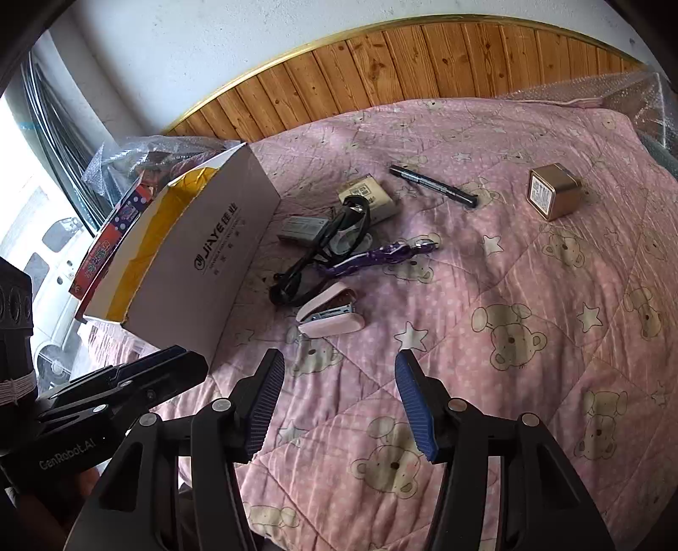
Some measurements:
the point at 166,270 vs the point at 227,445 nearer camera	the point at 227,445
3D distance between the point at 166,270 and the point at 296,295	14 centimeters
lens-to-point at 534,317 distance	17 centimeters
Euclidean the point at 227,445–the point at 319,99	76 centimeters
